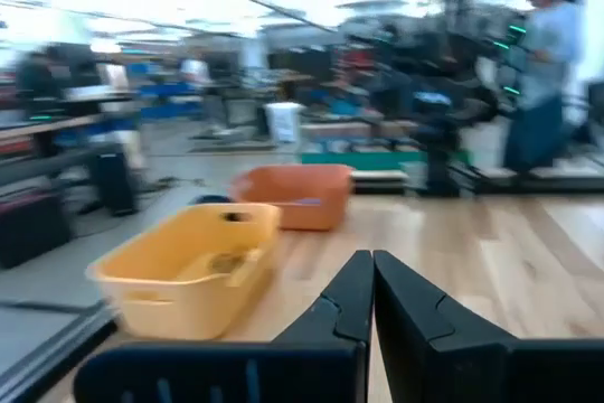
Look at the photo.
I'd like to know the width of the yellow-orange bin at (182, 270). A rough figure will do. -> 20 centimeters
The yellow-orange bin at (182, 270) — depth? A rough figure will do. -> 49 centimeters
